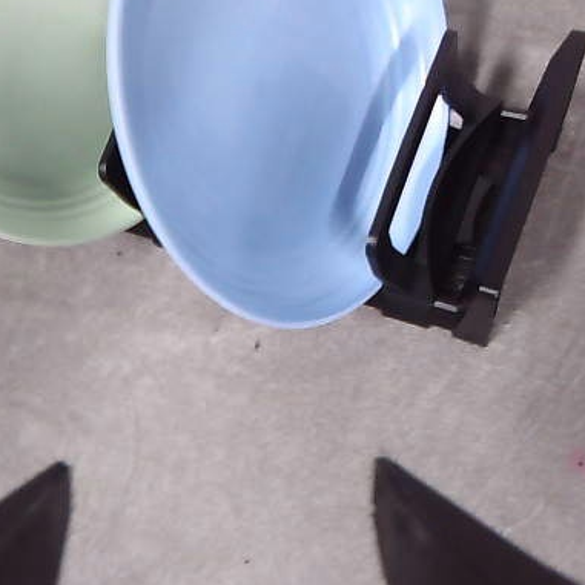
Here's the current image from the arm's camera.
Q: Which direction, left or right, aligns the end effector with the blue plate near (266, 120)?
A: right
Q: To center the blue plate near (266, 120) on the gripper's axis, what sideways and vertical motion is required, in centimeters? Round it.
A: right 2 cm, up 4 cm
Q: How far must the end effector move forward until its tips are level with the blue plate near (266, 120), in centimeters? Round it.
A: roughly 20 cm
